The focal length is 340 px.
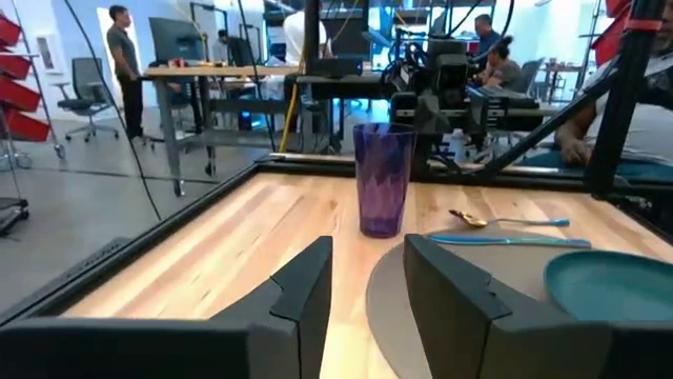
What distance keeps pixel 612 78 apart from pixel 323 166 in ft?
1.977

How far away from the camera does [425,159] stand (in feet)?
2.437

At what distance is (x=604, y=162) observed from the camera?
2.273ft

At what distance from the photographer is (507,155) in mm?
753

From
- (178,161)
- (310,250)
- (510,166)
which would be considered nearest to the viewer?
(310,250)

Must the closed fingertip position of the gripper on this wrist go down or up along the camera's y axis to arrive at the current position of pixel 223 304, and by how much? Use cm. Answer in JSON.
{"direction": "down", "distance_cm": 10.2}

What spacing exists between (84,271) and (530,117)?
1006 mm

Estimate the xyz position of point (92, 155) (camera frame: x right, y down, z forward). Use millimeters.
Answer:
(-3100, -477, 4225)

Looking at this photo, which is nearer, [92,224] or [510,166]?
[510,166]

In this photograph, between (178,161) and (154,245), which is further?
(178,161)

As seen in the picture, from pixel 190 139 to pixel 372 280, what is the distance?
3435mm

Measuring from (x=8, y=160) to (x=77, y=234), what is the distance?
207.5cm

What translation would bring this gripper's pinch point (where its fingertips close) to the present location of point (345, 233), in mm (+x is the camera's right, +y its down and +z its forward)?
(-1, 42, 412)

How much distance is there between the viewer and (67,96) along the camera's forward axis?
4544 mm

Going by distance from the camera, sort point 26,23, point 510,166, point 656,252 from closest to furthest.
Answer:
point 656,252
point 510,166
point 26,23

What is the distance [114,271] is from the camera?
1.376ft

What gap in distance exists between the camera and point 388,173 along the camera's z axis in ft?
1.541

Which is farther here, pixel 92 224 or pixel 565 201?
pixel 92 224

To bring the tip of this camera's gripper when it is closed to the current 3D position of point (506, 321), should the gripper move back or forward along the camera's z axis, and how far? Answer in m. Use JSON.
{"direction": "back", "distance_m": 0.053}

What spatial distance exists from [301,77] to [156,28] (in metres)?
3.378

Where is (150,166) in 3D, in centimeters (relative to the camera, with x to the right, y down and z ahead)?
(-207.6, -29.2, 372.9)

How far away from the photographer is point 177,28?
3.896 m

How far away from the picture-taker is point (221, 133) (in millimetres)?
3491

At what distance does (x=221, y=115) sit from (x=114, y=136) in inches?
105.56

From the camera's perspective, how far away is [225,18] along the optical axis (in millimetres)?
4736

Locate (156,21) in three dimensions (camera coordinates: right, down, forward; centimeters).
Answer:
(-197.5, -185.0, 363.3)

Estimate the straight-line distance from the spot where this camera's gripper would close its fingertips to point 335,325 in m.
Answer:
0.255
